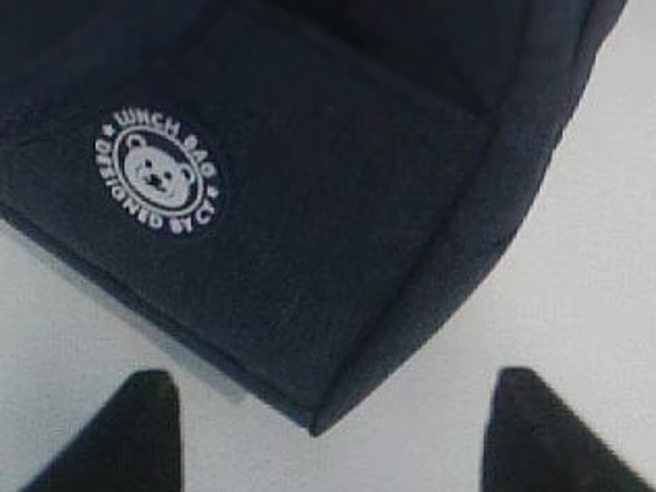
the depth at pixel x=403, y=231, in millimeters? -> 217 mm
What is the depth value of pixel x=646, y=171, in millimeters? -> 398 mm
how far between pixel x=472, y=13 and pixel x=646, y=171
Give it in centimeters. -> 25.1 cm
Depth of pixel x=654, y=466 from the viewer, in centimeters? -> 34.7 cm
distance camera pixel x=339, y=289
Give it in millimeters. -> 242 mm
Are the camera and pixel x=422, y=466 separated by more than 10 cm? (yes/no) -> yes
